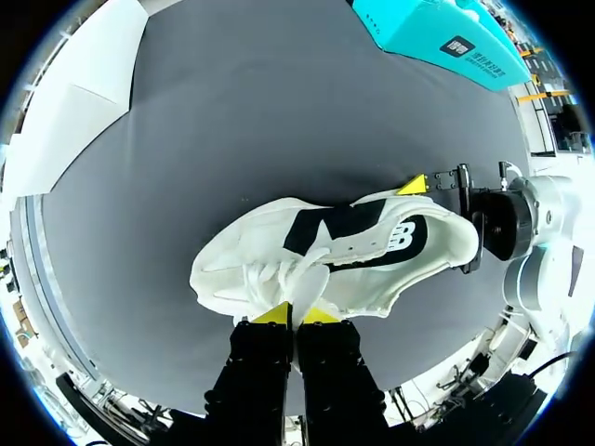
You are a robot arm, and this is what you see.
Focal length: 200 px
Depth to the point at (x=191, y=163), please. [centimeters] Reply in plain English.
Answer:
It's about 20.1 cm away.
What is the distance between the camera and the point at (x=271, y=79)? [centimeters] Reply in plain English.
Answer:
About 19.0 cm.
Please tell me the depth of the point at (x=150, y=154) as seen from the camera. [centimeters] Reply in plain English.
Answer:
Roughly 19.3 cm from the viewpoint.
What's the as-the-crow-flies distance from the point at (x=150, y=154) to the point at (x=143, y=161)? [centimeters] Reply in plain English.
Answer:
Straight line: 1.4 cm.
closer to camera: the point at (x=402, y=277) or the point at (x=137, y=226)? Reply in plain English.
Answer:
the point at (x=402, y=277)
